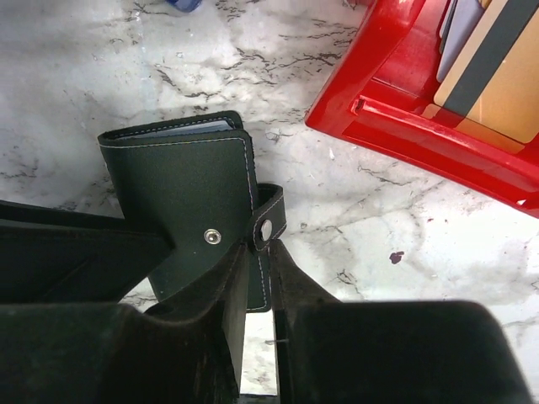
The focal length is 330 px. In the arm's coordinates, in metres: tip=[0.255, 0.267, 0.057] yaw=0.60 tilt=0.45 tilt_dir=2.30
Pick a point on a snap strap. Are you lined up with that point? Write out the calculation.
Snap strap: at (269, 220)
Where the gripper would land: (260, 243)
Offset right in the image ≈ 0.005 m
Offset up in the image ≈ 0.007 m
Image right, in the arm's axes = (cos(yaw), sin(yaw)) = (cos(0.60), sin(0.60)) = (0.825, 0.565)
Image up, in the arm's axes = (-sin(yaw), cos(yaw)) = (-0.565, 0.825)
Move = offset right · image right + offset up · image up = 0.005 · (0.825, 0.565) + 0.007 · (-0.565, 0.825) = (0.000, 0.009) m
New position = tip + move = (0.255, 0.267) + (0.000, 0.009) = (0.255, 0.276) m
Distance to move = √(0.000² + 0.009²) = 0.009 m
Lined up (within 0.02 m)? 0.009 < 0.02, so yes
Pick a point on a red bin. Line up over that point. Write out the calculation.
Red bin: at (397, 126)
Where the gripper would land: (260, 243)
Offset right in the image ≈ 0.055 m
Offset up in the image ≈ 0.053 m
Image right, in the arm's axes = (cos(yaw), sin(yaw)) = (cos(0.60), sin(0.60)) = (0.825, 0.565)
Image up, in the arm's axes = (-sin(yaw), cos(yaw)) = (-0.565, 0.825)
Move = offset right · image right + offset up · image up = 0.055 · (0.825, 0.565) + 0.053 · (-0.565, 0.825) = (0.015, 0.075) m
New position = tip + move = (0.255, 0.267) + (0.015, 0.075) = (0.270, 0.342) m
Distance to move = √(0.015² + 0.075²) = 0.076 m
Lined up already (within 0.02 m)? 0.076 ≥ 0.02, so no
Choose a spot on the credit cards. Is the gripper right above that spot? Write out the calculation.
Credit cards: at (497, 67)
Where the gripper would land: (260, 243)
Offset right in the image ≈ 0.103 m
Offset up in the image ≈ 0.073 m
Image right, in the arm's axes = (cos(yaw), sin(yaw)) = (cos(0.60), sin(0.60)) = (0.825, 0.565)
Image up, in the arm's axes = (-sin(yaw), cos(yaw)) = (-0.565, 0.825)
Move = offset right · image right + offset up · image up = 0.103 · (0.825, 0.565) + 0.073 · (-0.565, 0.825) = (0.044, 0.118) m
New position = tip + move = (0.255, 0.267) + (0.044, 0.118) = (0.299, 0.385) m
Distance to move = √(0.044² + 0.118²) = 0.126 m
Lined up (within 0.02 m)? 0.126 ≥ 0.02, so no
